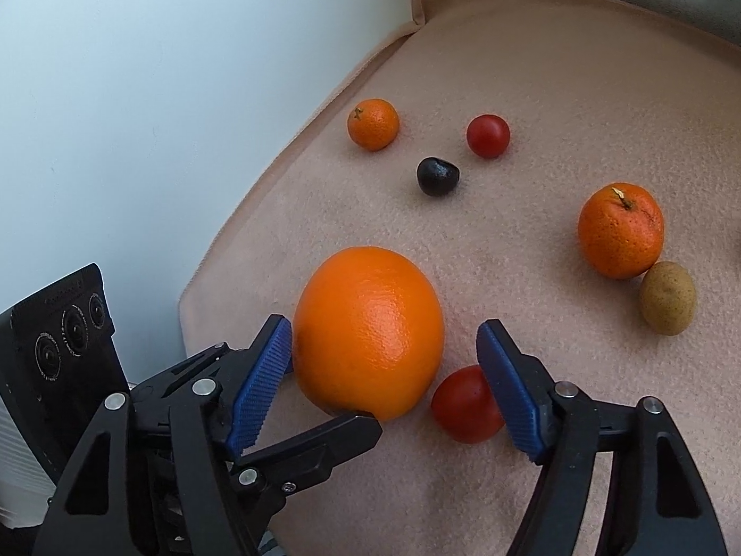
what's the camera-frame offset from the dark round fruit at <438, 176> to the small red fruit at <489, 136> (left/right, up/down, forward/back)? In inches, please. 1 in right, then 1 in up, then 0 in back
Is the dark round fruit at <438, 176> narrow enough to fit between fingers with a 0.4 in opening? Answer yes or no. No
